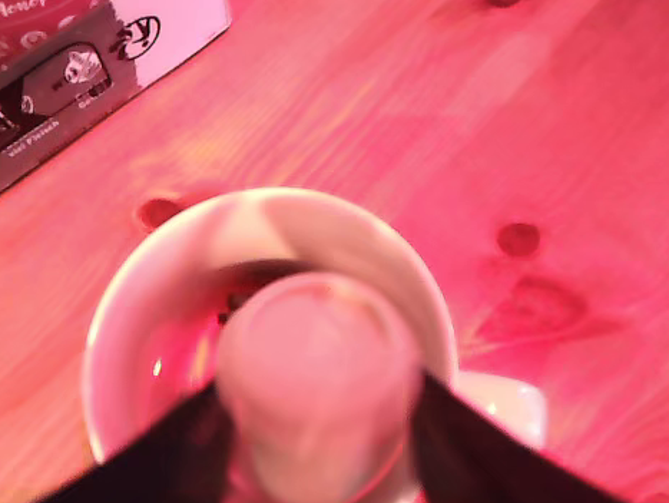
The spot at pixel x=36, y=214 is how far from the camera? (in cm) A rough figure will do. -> Somewhere near 23 centimetres.
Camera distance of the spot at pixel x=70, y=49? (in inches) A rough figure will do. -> About 8 inches.
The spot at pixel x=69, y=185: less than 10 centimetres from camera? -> no
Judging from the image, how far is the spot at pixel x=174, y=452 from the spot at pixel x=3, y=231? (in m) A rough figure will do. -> Around 0.17 metres.
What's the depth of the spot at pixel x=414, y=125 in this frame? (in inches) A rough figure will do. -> 10 inches or so.
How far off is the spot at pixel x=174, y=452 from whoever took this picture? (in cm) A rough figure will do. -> Roughly 9 centimetres from the viewpoint.
